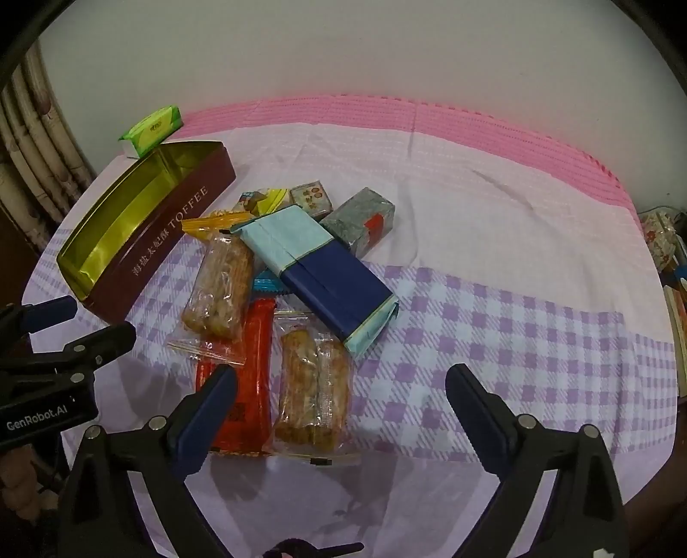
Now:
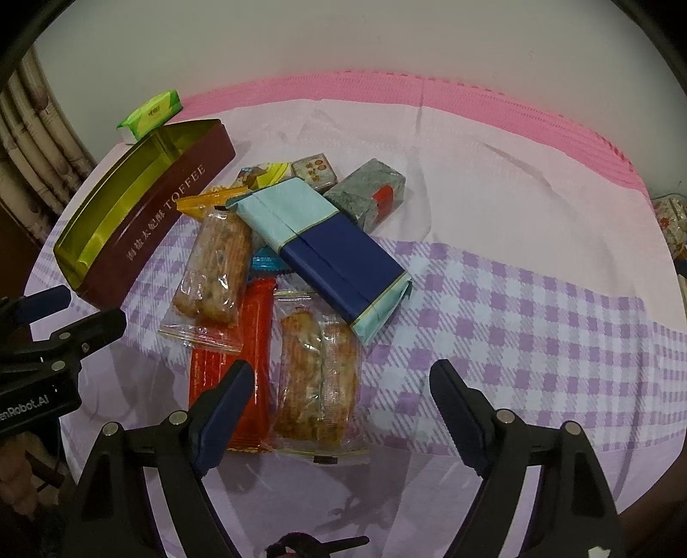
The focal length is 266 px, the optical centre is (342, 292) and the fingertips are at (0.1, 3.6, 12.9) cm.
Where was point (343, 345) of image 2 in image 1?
[337, 360]
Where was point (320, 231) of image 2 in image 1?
[317, 257]
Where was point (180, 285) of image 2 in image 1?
[188, 303]
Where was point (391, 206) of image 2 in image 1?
[381, 233]
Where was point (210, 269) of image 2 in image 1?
[216, 289]
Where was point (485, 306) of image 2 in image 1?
[466, 324]
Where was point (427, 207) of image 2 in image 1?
[415, 233]
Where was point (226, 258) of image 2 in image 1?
[230, 279]
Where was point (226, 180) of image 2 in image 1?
[228, 202]
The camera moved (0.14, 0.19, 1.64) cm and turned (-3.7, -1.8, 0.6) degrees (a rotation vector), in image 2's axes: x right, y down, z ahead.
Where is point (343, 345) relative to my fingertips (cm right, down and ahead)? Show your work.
In image 1: (337, 360)
Lens distortion: small
Without the rotation = (337, 360) rotated by (3.7, 1.8, -0.6) degrees = (346, 342)
Shift in x = 346 - 343 = 3 px, too small to triangulate
Depth by eye ≈ 13.7 cm
Right of the camera = (x - centre x) * depth / focal length = (343 - 342) * 13.7 / 266 = 0.1 cm
Down from the camera = (y - centre y) * depth / focal length = (345 - 292) * 13.7 / 266 = 2.7 cm
From the fingertips = (right, down, depth) - fingertips = (0.1, 2.7, 13.7) - (0.1, 3.6, 12.9) = (0.0, -0.9, 0.8) cm
Between the fingers? maybe
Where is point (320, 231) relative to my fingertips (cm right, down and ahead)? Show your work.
In image 1: (317, 257)
Lens distortion: small
Without the rotation = (317, 257) rotated by (3.7, 1.8, -0.6) degrees = (325, 240)
Shift in y = 240 - 231 = 9 px, too small to triangulate
Depth by eye ≈ 14.8 cm
Right of the camera = (x - centre x) * depth / focal length = (320 - 342) * 14.8 / 266 = -1.2 cm
Down from the camera = (y - centre y) * depth / focal length = (231 - 292) * 14.8 / 266 = -3.4 cm
From the fingertips = (right, down, depth) - fingertips = (-1.2, -3.4, 14.8) - (0.1, 3.6, 12.9) = (-1.3, -7.0, 1.9) cm
Between the fingers? no
